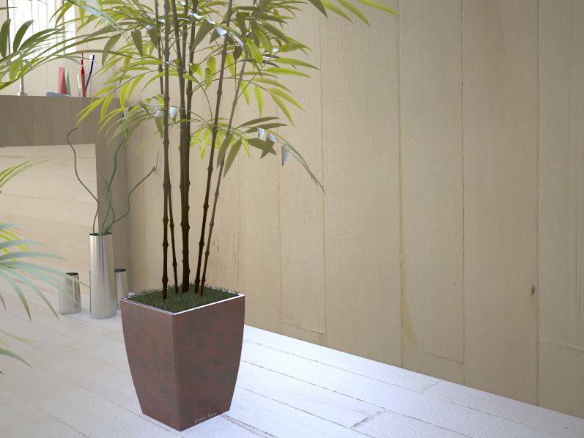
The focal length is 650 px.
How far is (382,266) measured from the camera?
1767 millimetres

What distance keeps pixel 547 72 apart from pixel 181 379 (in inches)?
40.4

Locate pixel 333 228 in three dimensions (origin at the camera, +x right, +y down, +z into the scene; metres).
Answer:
(0.12, 0.03, 1.87)

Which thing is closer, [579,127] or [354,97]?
[579,127]

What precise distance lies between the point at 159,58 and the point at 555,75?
0.85 metres

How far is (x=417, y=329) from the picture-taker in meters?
1.72

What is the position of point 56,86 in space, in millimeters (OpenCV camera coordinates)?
(-1061, -597, 2883)

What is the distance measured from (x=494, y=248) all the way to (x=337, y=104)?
0.59 meters

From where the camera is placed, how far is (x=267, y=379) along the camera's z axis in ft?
5.60

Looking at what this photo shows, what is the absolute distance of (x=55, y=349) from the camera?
1972 mm

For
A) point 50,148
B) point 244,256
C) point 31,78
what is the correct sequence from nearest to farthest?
point 244,256 < point 50,148 < point 31,78

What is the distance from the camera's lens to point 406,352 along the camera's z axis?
175 centimetres

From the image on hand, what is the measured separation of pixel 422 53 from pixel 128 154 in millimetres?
1362

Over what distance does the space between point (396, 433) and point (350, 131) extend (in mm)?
794

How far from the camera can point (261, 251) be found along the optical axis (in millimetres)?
2087

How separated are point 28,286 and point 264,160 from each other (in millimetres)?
1343

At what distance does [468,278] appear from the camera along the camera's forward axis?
1.59 metres

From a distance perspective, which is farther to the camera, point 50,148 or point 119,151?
point 50,148

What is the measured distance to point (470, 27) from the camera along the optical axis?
4.94ft

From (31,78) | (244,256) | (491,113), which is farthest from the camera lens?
(31,78)

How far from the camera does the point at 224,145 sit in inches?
52.5

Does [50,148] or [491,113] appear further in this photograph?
[50,148]

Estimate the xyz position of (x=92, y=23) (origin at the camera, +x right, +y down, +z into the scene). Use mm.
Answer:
(-823, -805, 2626)
